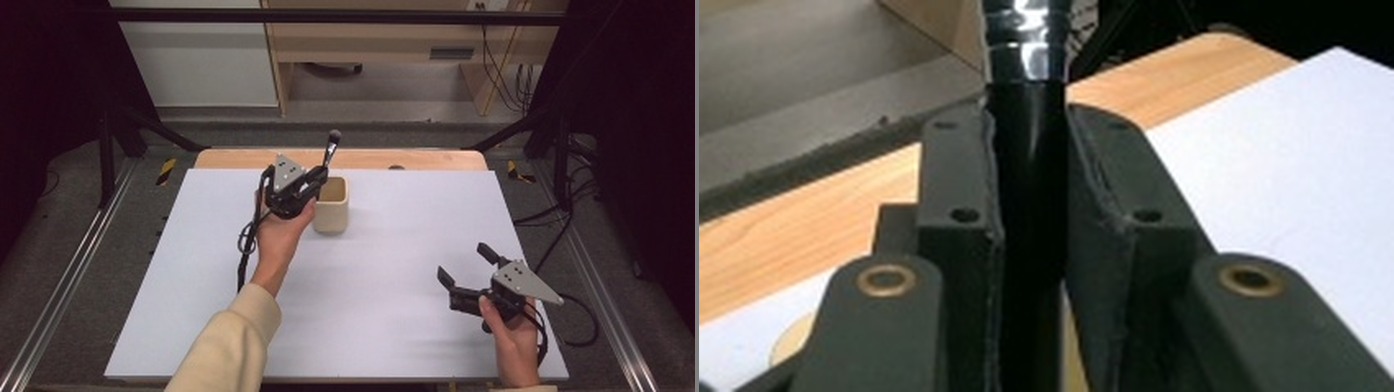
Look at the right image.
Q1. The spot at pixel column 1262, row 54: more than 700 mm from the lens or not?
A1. no

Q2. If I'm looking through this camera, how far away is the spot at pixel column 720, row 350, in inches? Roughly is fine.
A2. about 12 in

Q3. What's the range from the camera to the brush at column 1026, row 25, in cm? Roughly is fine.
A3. about 9 cm

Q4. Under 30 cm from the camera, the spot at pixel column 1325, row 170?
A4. no

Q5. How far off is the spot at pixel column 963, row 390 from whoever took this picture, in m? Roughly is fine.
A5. about 0.08 m

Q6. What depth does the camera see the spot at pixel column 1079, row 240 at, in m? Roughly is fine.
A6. about 0.09 m

